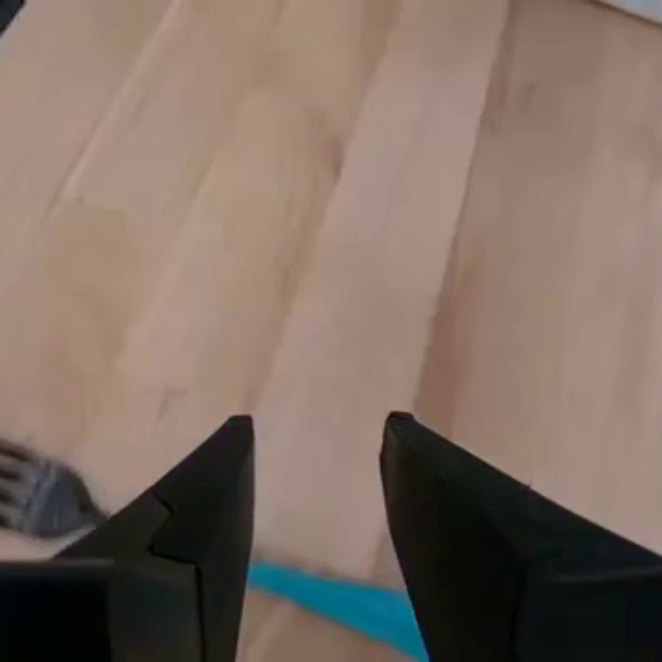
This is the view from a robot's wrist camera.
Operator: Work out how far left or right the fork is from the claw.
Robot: 8.1 centimeters left
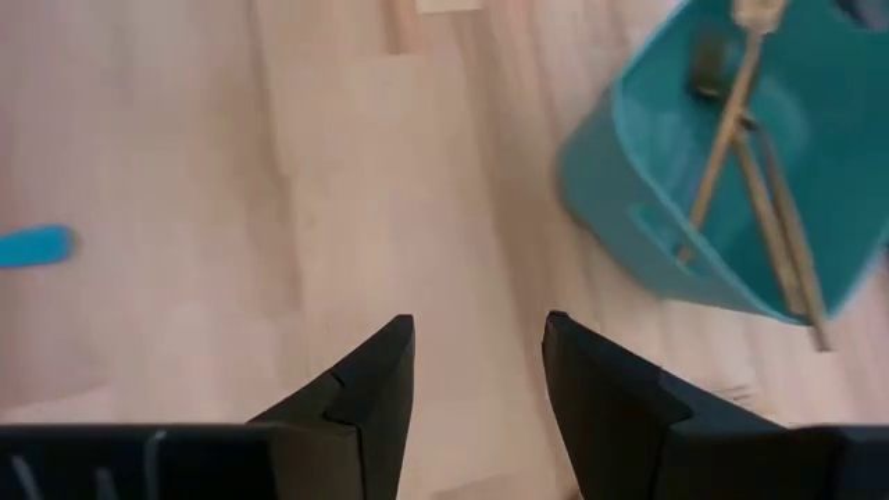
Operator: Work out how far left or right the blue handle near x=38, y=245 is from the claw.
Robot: 20.1 centimeters left
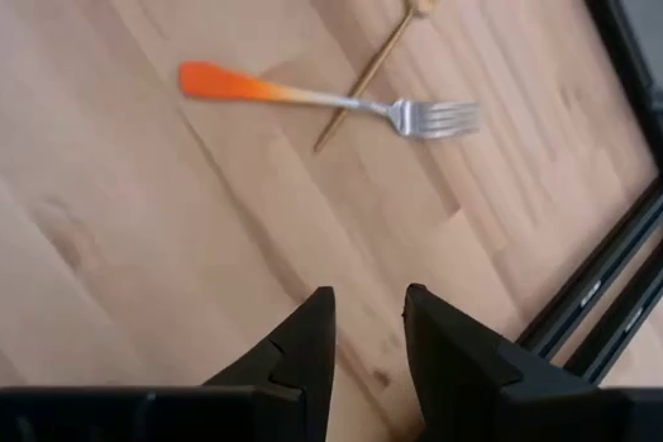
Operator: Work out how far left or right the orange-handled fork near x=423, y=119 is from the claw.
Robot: 5.4 centimeters right
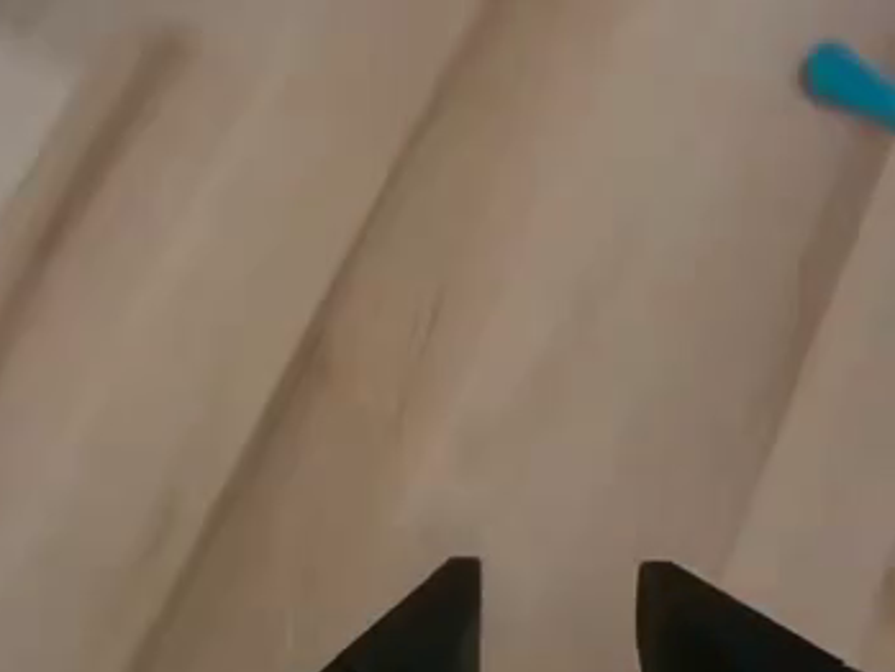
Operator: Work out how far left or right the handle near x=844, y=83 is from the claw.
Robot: 10.3 centimeters right
